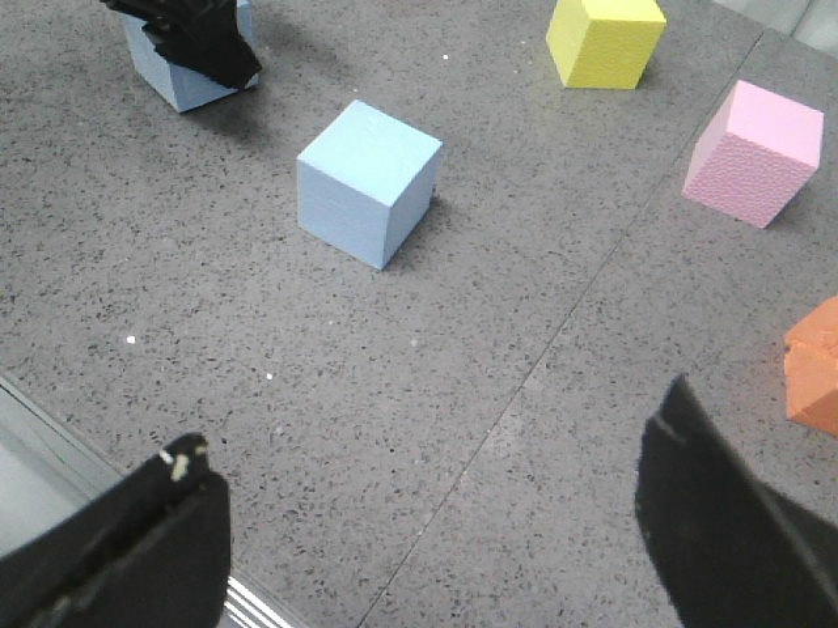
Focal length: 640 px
Query: Should the gripper move right or left so that it ends up farther from the rough block at pixel x=757, y=149?
Result: left
Query: Relative to the rough block at pixel x=757, y=149, tell me if the smooth blue block at pixel x=185, y=88 is right or left in the image.
Result: left
Query: Would a 200 mm advance along the gripper axis move the fingertips beyond the level of the smooth blue block at pixel x=185, y=88? Return a boolean.
Result: False
